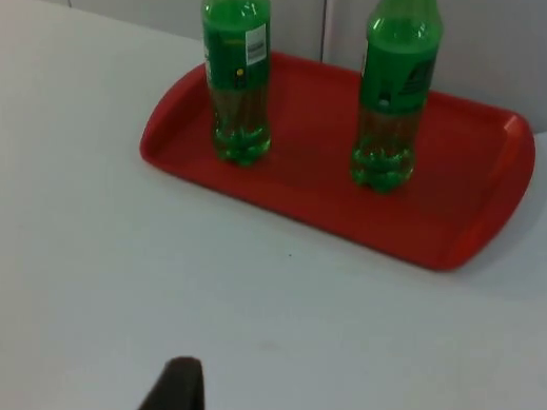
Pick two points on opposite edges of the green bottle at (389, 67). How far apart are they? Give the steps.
Real span ≈ 5.8 cm
Opposite edges: (364, 62), (432, 77)
Span in the image = √((432 − 364)² + (77 − 62)²) = 70 px
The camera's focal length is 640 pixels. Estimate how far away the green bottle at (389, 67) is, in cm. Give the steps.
Distance = focal length × real span / span in the image = 640 × 5.8 / 70 = 53.0 cm
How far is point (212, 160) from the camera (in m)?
0.674
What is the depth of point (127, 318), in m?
0.535
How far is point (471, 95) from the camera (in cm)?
73.9
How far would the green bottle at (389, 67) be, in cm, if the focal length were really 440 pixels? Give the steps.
Distance = focal length × real span / span in the image = 440 × 5.8 / 70 = 36.5 cm
